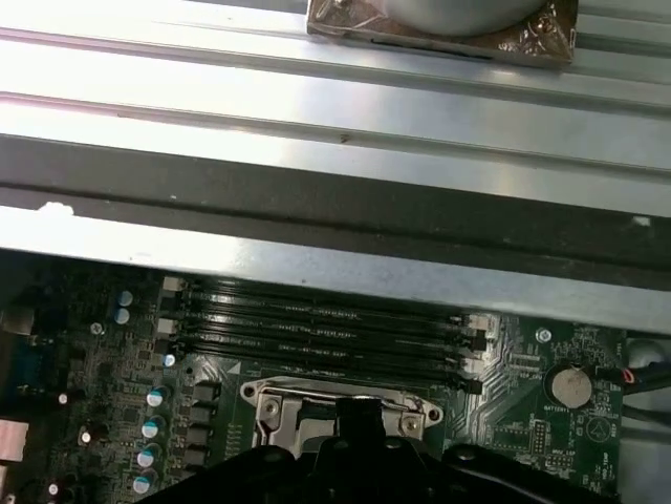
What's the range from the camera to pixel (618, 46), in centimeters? 25.2 centimeters
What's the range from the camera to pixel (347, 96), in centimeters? 24.9 centimeters
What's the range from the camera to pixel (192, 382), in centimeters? 21.0 centimeters
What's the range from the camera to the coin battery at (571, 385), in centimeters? 20.5 centimeters
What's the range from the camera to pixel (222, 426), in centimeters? 20.8 centimeters
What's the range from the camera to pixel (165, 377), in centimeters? 21.0 centimeters
